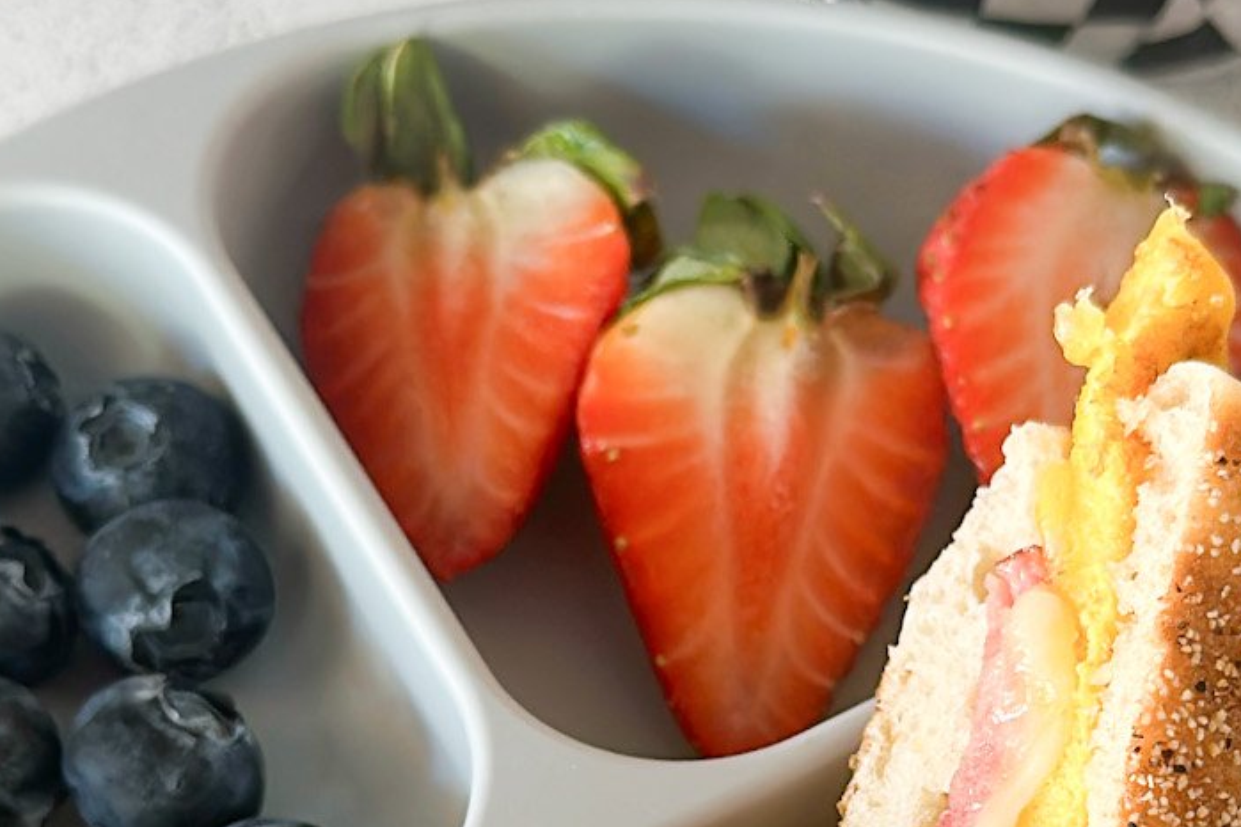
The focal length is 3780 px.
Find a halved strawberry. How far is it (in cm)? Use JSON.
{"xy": [757, 465], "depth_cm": 29.6}
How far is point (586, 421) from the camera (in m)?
0.298
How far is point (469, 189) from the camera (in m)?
0.309
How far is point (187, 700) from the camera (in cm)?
28.7
